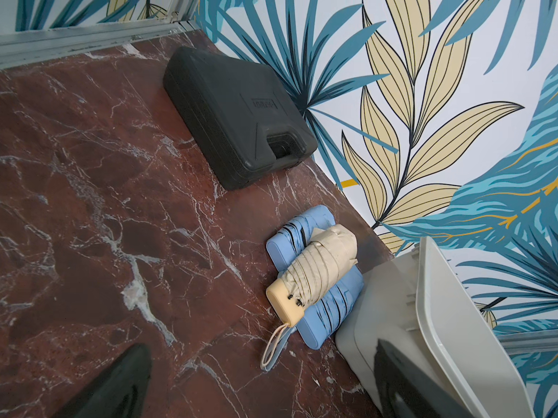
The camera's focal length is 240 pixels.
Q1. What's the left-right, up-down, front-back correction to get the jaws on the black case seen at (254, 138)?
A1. 7mm left; 24mm up; 285mm forward

